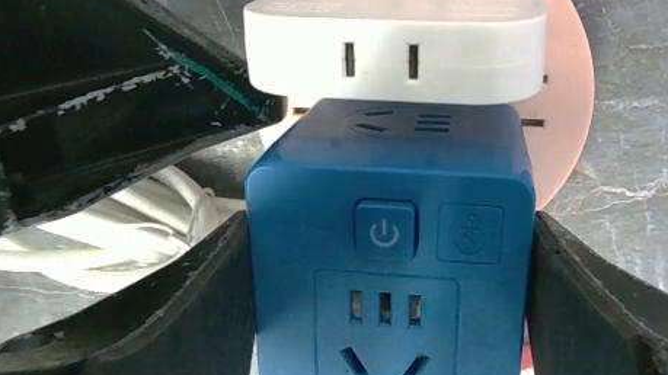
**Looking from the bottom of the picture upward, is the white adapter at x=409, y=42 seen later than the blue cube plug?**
yes

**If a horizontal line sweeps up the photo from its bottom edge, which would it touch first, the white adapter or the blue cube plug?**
the blue cube plug

